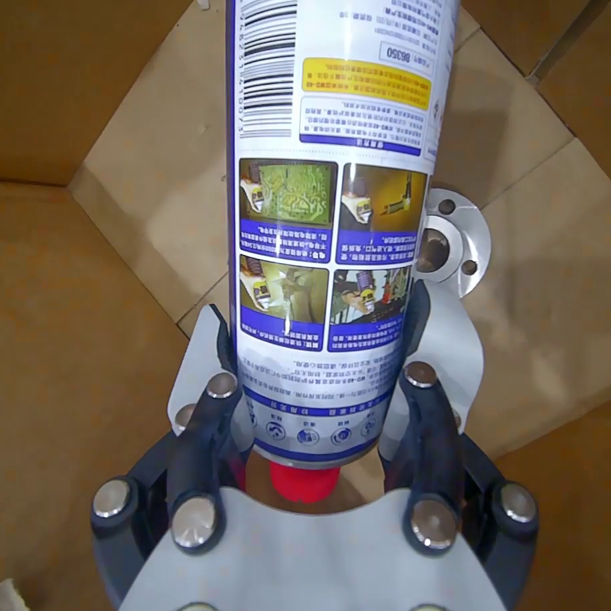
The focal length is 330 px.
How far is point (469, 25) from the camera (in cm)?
13.6
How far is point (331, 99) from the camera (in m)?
0.07
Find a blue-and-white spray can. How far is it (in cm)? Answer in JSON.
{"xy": [337, 171], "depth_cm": 7.3}
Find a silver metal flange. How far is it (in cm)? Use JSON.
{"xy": [453, 242], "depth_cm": 15.6}
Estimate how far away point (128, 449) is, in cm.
13.4
